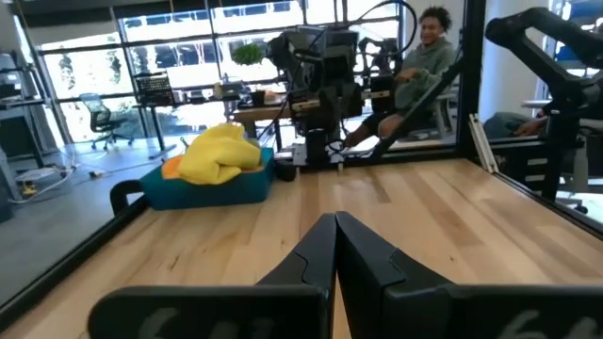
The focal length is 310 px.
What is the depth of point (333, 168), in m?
0.76
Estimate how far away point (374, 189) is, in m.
0.62
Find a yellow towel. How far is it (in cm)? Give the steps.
Location: (220, 154)
Endpoints: (178, 173), (248, 141)
Size in the image = √((248 − 178)² + (173 − 141)²) = 77 px
True size ≈ 14.8 cm
Distance from the camera = focal length × true size / size in the image = 310 × 14.8 / 77 = 59.6 cm
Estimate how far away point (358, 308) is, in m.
0.08
